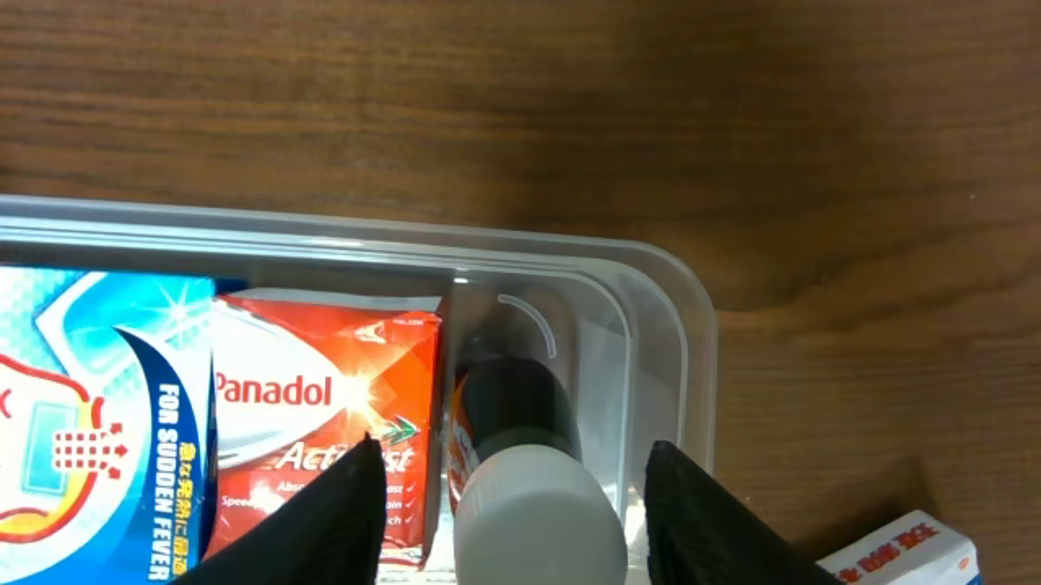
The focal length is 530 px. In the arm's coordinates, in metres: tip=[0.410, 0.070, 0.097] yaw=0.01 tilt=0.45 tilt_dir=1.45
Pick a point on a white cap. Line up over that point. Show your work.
White cap: pixel (540, 537)
Where the gripper would land: (514, 483)
Gap right in the image ≈ 0.002 m
Gap up in the image ≈ 0.002 m
Image right, in the arm's axes = (cos(yaw), sin(yaw)) = (cos(0.01), sin(0.01)) = (1.000, 0.010)
Image up, in the arm's axes = (-sin(yaw), cos(yaw)) = (-0.010, 1.000)
Move = gap right · image right + gap up · image up = 0.002 · (1.000, 0.010) + 0.002 · (-0.010, 1.000) = (0.002, 0.002) m
New position = tip + move = (0.410, 0.070) + (0.002, 0.002) = (0.412, 0.072) m
Distance to move = √(0.002² + 0.002²) = 0.003 m
Lined up to begin with (within 0.02 m)? 0.003 < 0.02, so yes
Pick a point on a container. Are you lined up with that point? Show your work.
Container: pixel (485, 265)
Where the gripper would land: (514, 483)
Gap right in the image ≈ -0.006 m
Gap up in the image ≈ 0.045 m
Image right, in the arm's axes = (cos(yaw), sin(yaw)) = (cos(0.01), sin(0.01)) = (1.000, 0.010)
Image up, in the arm's axes = (-sin(yaw), cos(yaw)) = (-0.010, 1.000)
Move = gap right · image right + gap up · image up = -0.006 · (1.000, 0.010) + 0.045 · (-0.010, 1.000) = (-0.006, 0.045) m
New position = tip + move = (0.410, 0.070) + (-0.006, 0.045) = (0.404, 0.115) m
Distance to move = √((-0.006)² + 0.045²) = 0.045 m
Lined up (within 0.02 m)? 0.045 ≥ 0.02, so no
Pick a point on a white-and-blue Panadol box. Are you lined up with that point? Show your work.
White-and-blue Panadol box: pixel (106, 358)
Where the gripper would land: (514, 483)
Gap right in the image ≈ -0.124 m
Gap up in the image ≈ 0.013 m
Image right, in the arm's axes = (cos(yaw), sin(yaw)) = (cos(0.01), sin(0.01)) = (1.000, 0.010)
Image up, in the arm's axes = (-sin(yaw), cos(yaw)) = (-0.010, 1.000)
Move = gap right · image right + gap up · image up = -0.124 · (1.000, 0.010) + 0.013 · (-0.010, 1.000) = (-0.124, 0.012) m
New position = tip + move = (0.410, 0.070) + (-0.124, 0.012) = (0.286, 0.082) m
Distance to move = √((-0.124)² + 0.012²) = 0.125 m
Lined up (within 0.02 m)? 0.125 ≥ 0.02, so no
